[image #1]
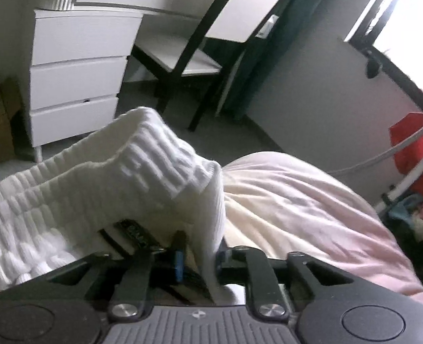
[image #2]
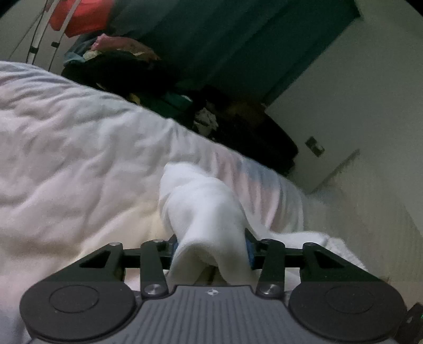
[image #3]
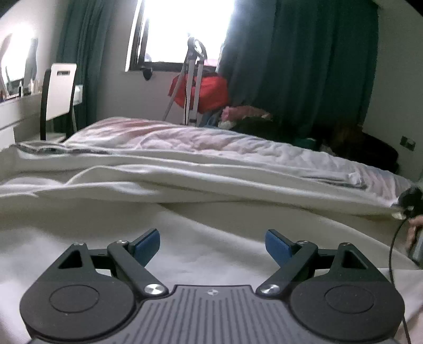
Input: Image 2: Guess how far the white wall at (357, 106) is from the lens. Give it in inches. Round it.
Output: 43
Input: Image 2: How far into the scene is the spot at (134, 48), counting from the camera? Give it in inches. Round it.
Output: 33
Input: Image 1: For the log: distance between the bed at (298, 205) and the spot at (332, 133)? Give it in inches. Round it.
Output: 47
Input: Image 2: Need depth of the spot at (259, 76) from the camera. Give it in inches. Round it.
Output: 57
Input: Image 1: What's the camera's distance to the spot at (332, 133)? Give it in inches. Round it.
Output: 52
